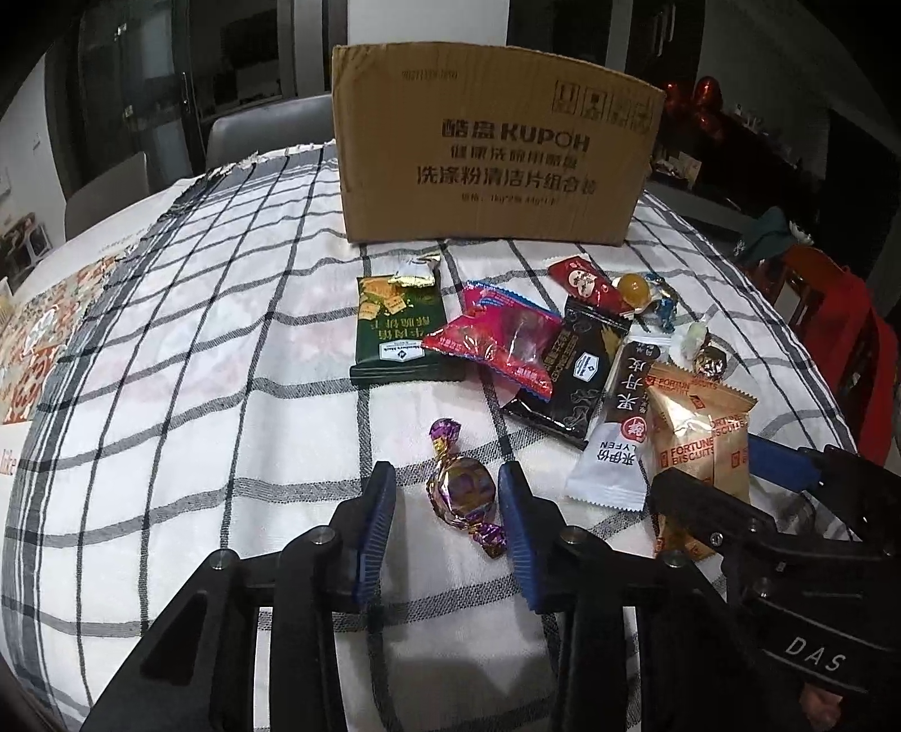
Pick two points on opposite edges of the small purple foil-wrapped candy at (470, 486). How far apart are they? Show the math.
True size: about 2.3 cm
Endpoints: (430, 501), (493, 479)
Apparent size = sqrt((493 - 430)^2 + (501 - 479)^2) = 67 px
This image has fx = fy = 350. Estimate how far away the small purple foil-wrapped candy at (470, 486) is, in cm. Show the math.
Distance = focal length * true size / apparent size = 350 * 2.3 / 67 = 12.0 cm
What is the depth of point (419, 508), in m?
0.125
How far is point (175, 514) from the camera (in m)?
0.111
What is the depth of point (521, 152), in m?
0.191
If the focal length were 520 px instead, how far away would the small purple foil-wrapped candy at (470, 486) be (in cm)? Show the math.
Distance = focal length * true size / apparent size = 520 * 2.3 / 67 = 17.9 cm
